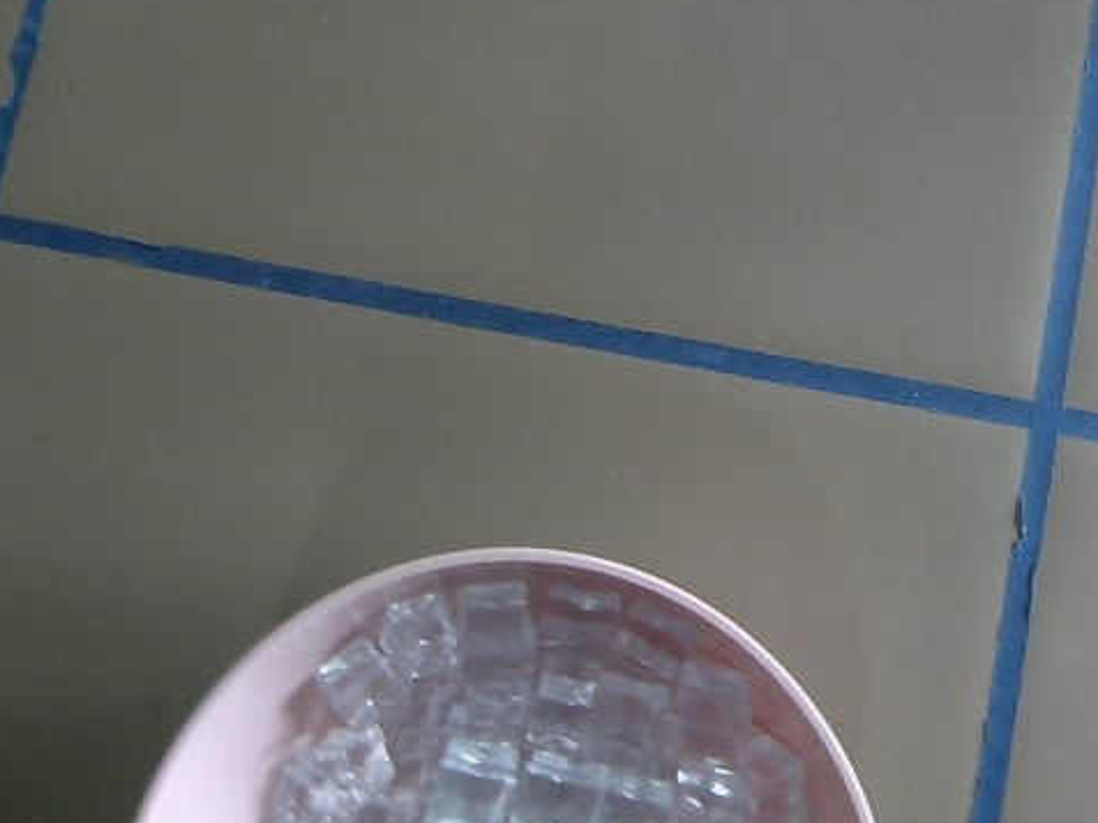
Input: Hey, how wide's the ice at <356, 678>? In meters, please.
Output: approx. 0.020 m
